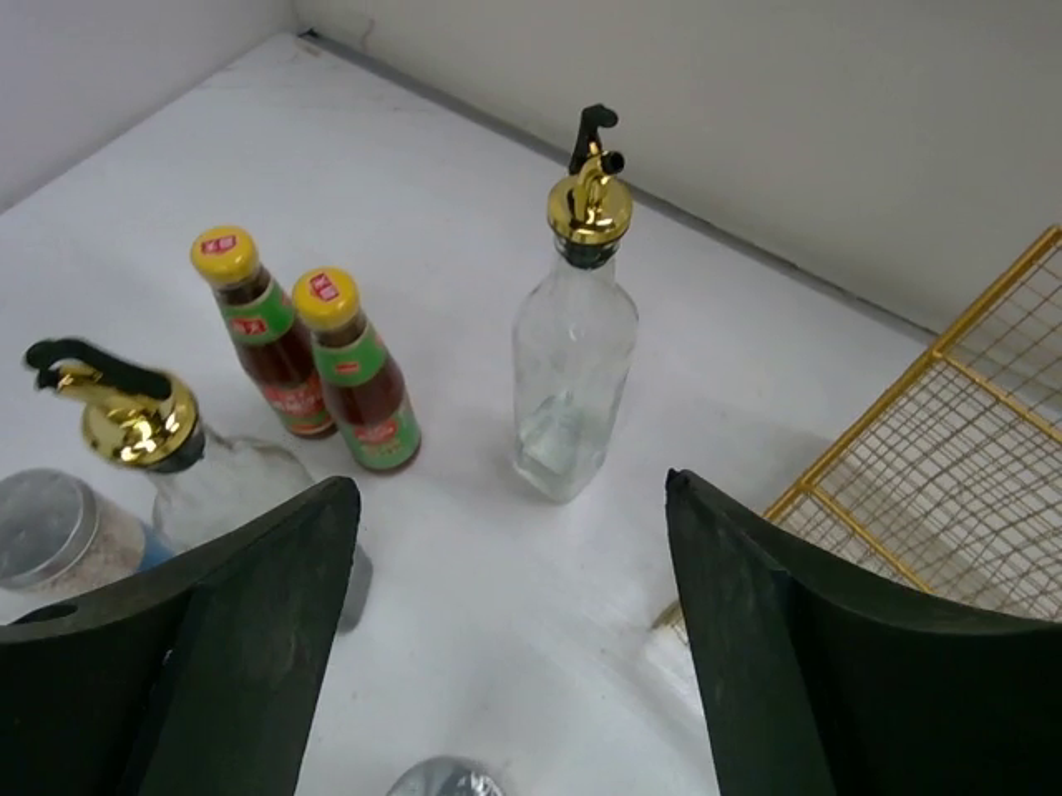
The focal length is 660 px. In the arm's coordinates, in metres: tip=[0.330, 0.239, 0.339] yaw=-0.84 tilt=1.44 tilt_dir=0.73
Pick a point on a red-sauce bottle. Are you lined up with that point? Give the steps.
Red-sauce bottle: at (271, 340)
Spot straight below the gripper: (517, 700)
Offset right in the picture: about -0.149 m
Offset up in the picture: about 0.179 m
Picture right, in the arm's axes = (cos(yaw), sin(yaw)) = (cos(-0.84), sin(-0.84)) = (0.667, -0.745)
Picture up, in the arm's axes = (-sin(yaw), cos(yaw)) = (0.745, 0.667)
Move = offset right * picture right + offset up * picture up = -0.149 * (0.667, -0.745) + 0.179 * (0.745, 0.667) = (0.034, 0.230) m
Goal = tip + move = (0.330, 0.239) + (0.034, 0.230) = (0.364, 0.469) m
Length of the move = sqrt(0.034^2 + 0.230^2) = 0.232 m
Lined up (within 0.02 m)? 0.232 >= 0.02, so no
